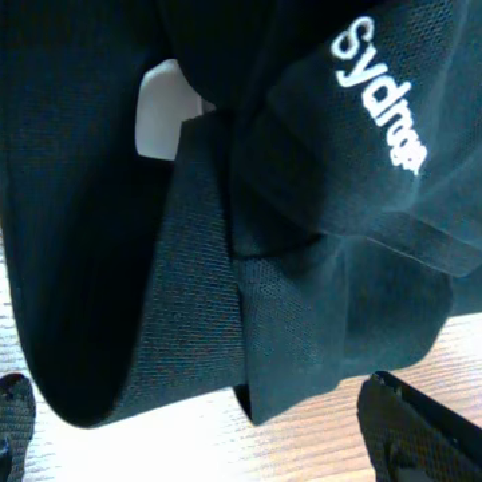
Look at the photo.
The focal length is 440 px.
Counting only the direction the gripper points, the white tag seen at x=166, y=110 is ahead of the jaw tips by 6 centimeters.
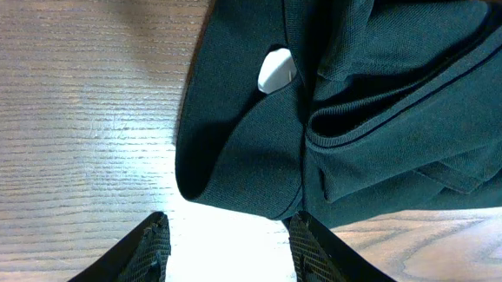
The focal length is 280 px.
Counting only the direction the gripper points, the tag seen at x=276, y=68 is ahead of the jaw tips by 9 centimeters.
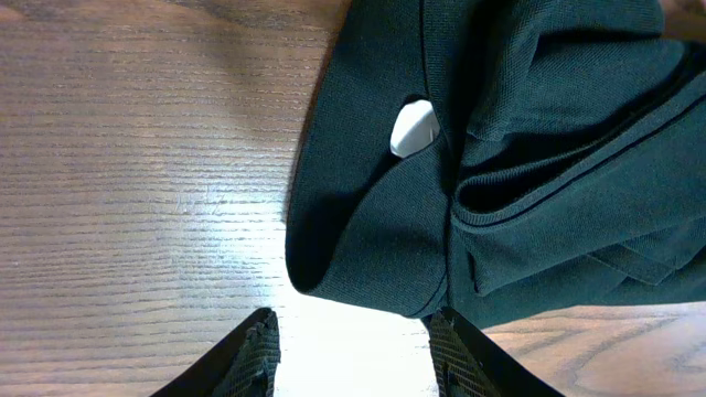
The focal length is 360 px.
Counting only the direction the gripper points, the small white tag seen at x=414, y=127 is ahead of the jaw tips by 9 centimeters.
